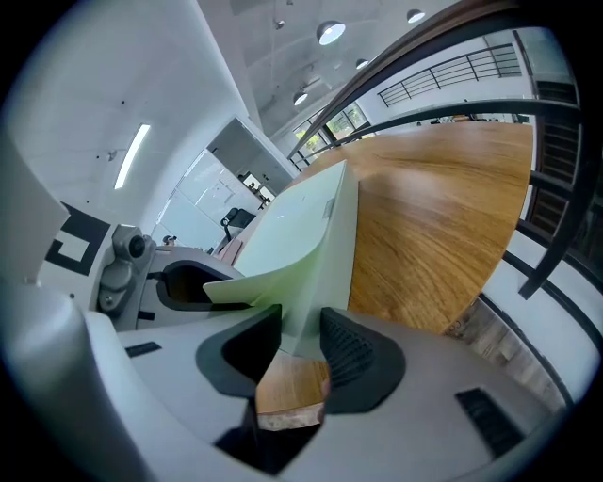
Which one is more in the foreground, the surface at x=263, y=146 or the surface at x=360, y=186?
the surface at x=360, y=186
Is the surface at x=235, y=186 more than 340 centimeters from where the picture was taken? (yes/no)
no
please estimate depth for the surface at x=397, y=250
around 14 centimeters
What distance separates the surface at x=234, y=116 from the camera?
around 210 centimeters
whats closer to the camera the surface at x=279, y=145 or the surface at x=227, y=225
the surface at x=227, y=225
